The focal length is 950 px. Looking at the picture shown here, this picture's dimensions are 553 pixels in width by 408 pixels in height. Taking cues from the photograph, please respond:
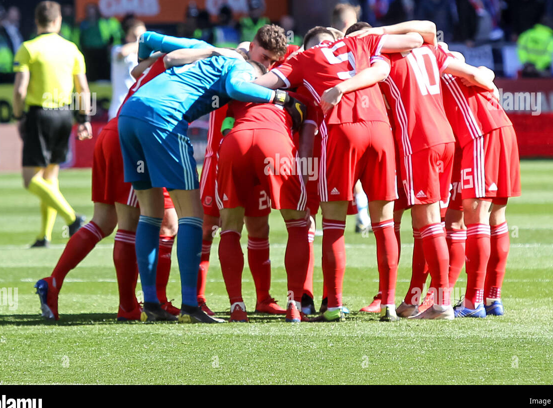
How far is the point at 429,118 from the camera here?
590 centimetres

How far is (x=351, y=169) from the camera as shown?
18.8 feet

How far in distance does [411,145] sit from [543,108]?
15.3 metres

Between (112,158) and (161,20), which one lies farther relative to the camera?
(161,20)

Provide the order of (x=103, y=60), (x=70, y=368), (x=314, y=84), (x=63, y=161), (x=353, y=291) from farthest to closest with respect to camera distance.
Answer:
(x=103, y=60)
(x=63, y=161)
(x=353, y=291)
(x=314, y=84)
(x=70, y=368)

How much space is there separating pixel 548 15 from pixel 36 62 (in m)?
15.7

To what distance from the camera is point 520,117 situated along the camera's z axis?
20.4m

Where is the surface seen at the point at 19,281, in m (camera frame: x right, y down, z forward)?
(-2.14, 0.64, 7.93)

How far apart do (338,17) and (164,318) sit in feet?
9.56

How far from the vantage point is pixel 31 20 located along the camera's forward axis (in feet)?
80.1

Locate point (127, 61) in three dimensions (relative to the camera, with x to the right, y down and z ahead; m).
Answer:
(-1.49, -1.42, 9.48)

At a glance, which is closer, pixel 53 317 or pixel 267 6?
pixel 53 317

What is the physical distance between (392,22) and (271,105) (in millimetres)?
16719

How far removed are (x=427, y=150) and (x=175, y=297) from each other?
241 cm

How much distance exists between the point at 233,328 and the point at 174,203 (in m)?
0.85

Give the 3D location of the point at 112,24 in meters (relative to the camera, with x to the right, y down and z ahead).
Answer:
(-3.86, -4.21, 22.30)

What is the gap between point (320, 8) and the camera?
23.2 meters

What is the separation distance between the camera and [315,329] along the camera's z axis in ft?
18.3

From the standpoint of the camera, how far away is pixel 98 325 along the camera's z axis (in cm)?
590

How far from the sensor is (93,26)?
22105 millimetres

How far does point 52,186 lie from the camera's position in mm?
9957

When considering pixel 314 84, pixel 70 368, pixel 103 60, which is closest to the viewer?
pixel 70 368

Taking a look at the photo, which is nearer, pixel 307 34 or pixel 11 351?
pixel 11 351
